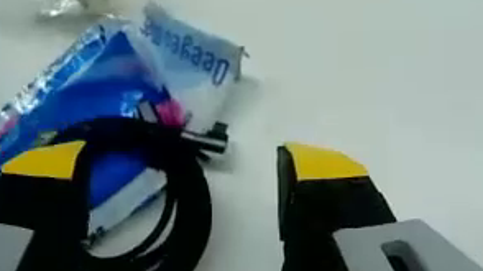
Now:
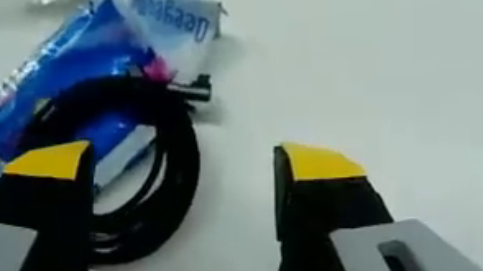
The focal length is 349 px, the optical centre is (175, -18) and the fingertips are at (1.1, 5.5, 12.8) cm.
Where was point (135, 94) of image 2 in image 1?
[146, 137]
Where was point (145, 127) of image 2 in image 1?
[155, 171]
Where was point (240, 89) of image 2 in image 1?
[257, 130]
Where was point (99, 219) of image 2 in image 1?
[104, 261]
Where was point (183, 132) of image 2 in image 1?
[195, 181]
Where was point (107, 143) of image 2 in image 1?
[114, 183]
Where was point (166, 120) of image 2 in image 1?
[177, 167]
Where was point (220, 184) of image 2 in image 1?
[232, 235]
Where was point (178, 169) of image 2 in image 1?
[189, 219]
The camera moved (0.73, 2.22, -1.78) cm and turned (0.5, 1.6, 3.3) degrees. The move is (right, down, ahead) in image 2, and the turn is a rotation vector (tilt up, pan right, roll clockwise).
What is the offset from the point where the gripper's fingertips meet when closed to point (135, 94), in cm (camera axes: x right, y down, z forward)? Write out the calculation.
Match in image 1: (146, 137)
Lens distortion: too large to triangulate
Estimated depth ≈ 18.8 cm
Right of the camera ≈ -2.3 cm
Down from the camera ≈ 6.3 cm
Offset = (right, down, depth) - fingertips = (-2.3, 6.3, 18.8) - (1.1, 5.5, 12.8) = (-3.4, 0.8, 6.0) cm
Between the fingers? no
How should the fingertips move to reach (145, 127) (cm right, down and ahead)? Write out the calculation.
Match in image 1: (155, 171)
Lens distortion: too large to triangulate
Estimated depth ≈ 18.3 cm
Right of the camera ≈ -1.7 cm
Down from the camera ≈ 8.1 cm
Offset = (right, down, depth) - fingertips = (-1.7, 8.1, 18.3) - (1.1, 5.5, 12.8) = (-2.8, 2.6, 5.5) cm
Between the fingers? no
